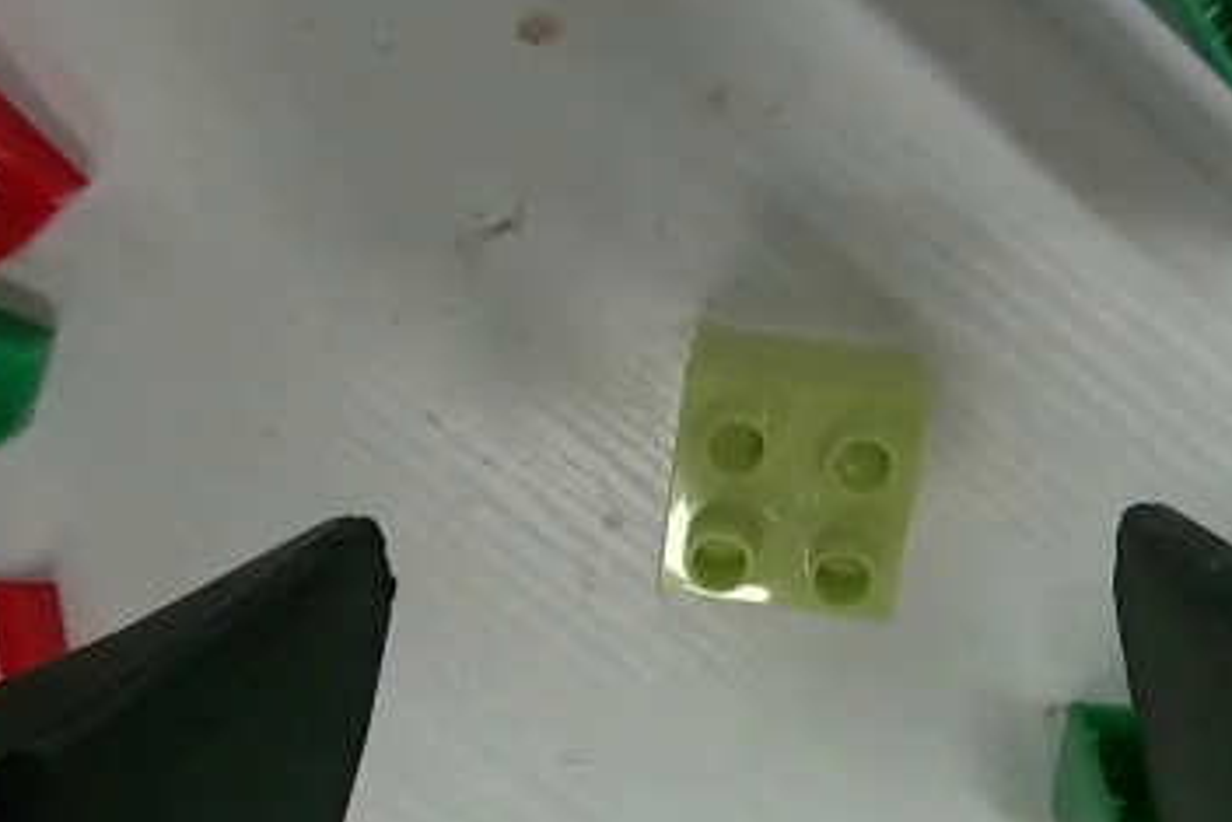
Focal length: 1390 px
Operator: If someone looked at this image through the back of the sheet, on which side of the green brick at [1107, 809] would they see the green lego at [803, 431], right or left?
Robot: right
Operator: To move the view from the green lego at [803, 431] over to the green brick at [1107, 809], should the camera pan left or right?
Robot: right
